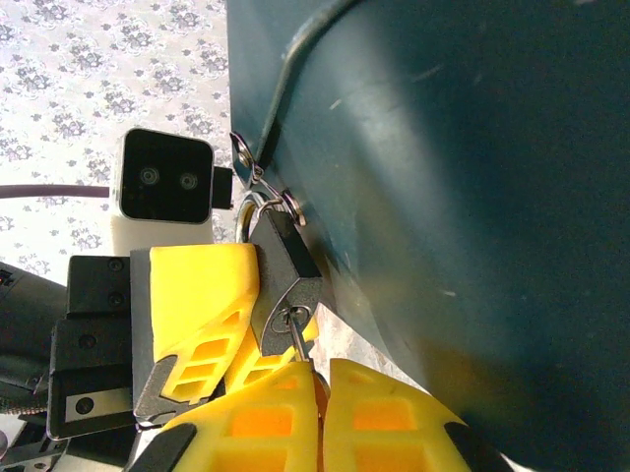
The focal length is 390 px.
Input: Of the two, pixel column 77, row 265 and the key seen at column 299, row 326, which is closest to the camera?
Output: key seen at column 299, row 326
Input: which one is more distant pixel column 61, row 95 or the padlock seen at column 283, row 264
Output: pixel column 61, row 95
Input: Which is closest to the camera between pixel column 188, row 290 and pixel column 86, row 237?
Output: pixel column 188, row 290
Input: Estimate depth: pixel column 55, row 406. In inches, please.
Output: 5.4
